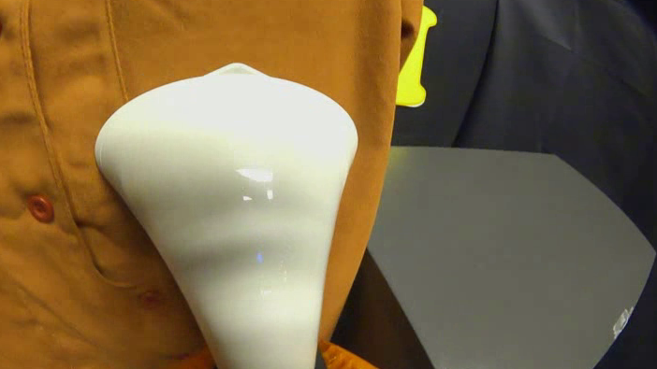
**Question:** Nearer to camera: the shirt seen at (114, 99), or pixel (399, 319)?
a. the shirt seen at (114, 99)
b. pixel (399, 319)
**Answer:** a.

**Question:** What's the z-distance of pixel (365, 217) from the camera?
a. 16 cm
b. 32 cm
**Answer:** a.

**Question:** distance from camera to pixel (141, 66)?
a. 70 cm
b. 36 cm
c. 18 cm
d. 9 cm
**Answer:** d.

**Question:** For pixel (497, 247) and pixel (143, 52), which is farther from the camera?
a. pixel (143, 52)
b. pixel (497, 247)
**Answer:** b.

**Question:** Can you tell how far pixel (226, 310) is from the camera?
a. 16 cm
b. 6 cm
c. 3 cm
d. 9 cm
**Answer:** d.

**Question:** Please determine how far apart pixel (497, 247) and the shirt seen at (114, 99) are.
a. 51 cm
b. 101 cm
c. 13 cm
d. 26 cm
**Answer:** d.

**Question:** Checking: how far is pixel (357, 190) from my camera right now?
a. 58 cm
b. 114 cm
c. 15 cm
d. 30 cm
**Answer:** c.

